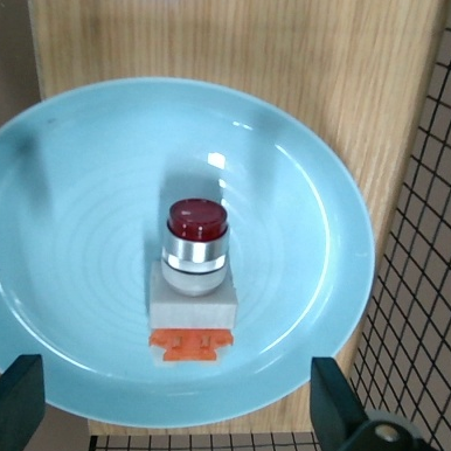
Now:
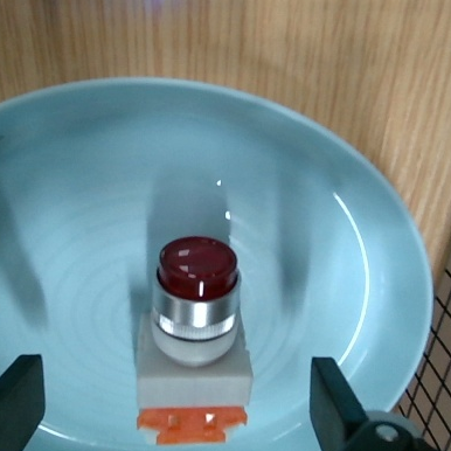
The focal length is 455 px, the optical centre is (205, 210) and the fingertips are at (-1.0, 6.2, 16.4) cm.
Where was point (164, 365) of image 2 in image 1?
[171, 294]
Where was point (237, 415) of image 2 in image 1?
[226, 337]
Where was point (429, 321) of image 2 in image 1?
[372, 267]
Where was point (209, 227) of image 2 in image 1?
[207, 191]
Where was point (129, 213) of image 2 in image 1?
[145, 180]
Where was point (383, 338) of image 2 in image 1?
[341, 284]
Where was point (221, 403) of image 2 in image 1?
[213, 326]
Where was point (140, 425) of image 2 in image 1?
[152, 343]
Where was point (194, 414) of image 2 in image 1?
[193, 335]
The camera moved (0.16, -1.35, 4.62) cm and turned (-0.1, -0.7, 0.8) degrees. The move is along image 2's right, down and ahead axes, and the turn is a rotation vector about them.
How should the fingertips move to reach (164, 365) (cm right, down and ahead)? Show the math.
Match in image 1: (171, 294)
Lens distortion: small
With the camera's turn undone = (171, 294) rotated by (0.1, 0.7, -0.8) degrees = (178, 294)
Parallax in y = 294 - 365 = -71 px
Pixels from centre = 294 - 210 = 84 px
Depth = (focal length × move down - pixels from centre × move ahead) / parallax = (455 × (-1.35) - 84 × 4.62) / (-71) = (-614.25 - 388.08) / (-71) = -1002.33 / (-71) = 14.1 cm
Right of the camera = (x - centre x) × depth / focal length = (164 - 205) × 14.1 / 455 = -1.3 cm
Down from the camera = (y - centre y) × depth / focal length = (365 - 210) × 14.1 / 455 = 4.8 cm
From the fingertips = (right, down, depth) - fingertips = (-1.3, 4.8, 14.1) - (-1.0, 6.2, 16.4) = (-0.3, -1.4, -2.3) cm
Between the fingers? maybe
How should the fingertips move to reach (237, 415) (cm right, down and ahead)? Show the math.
Match in image 1: (226, 337)
Lens distortion: small
With the camera's turn undone = (226, 337) rotated by (0.1, 0.7, -0.8) degrees = (233, 336)
Parallax in y = 336 - 415 = -79 px
Pixels from centre = 336 - 210 = 126 px
Depth = (focal length × move down - pixels from centre × move ahead) / parallax = (455 × (-1.35) - 126 × 4.62) / (-79) = (-614.25 - 582.12) / (-79) = -1196.37 / (-79) = 15.1 cm
Right of the camera = (x - centre x) × depth / focal length = (237 - 205) × 15.1 / 455 = 1.1 cm
Down from the camera = (y - centre y) × depth / focal length = (415 - 210) × 15.1 / 455 = 6.8 cm
From the fingertips = (right, down, depth) - fingertips = (1.1, 6.8, 15.1) - (-1.0, 6.2, 16.4) = (2.1, 0.6, -1.3) cm
Between the fingers? maybe
